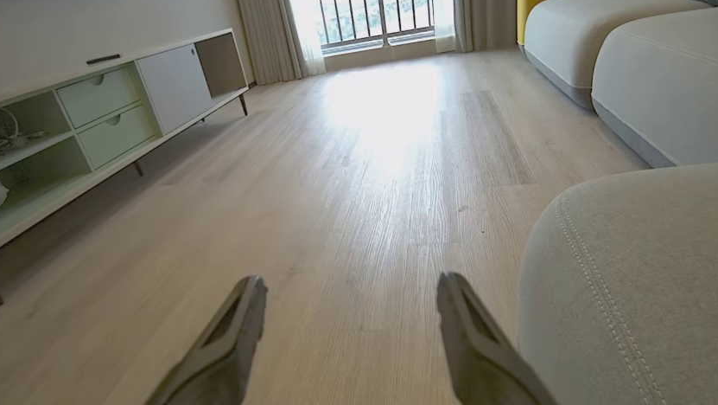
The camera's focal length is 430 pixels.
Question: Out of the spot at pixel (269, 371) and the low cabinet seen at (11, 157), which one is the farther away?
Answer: That would be the low cabinet seen at (11, 157).

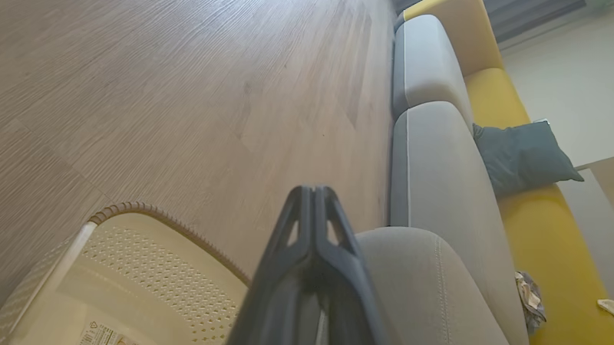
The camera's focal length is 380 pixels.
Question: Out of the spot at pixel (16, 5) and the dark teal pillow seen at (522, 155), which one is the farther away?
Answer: That would be the dark teal pillow seen at (522, 155).

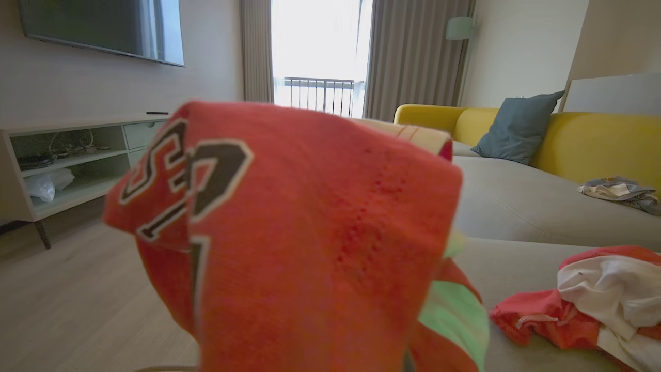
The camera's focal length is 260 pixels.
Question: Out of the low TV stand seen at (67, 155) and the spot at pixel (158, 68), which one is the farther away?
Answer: That would be the spot at pixel (158, 68).

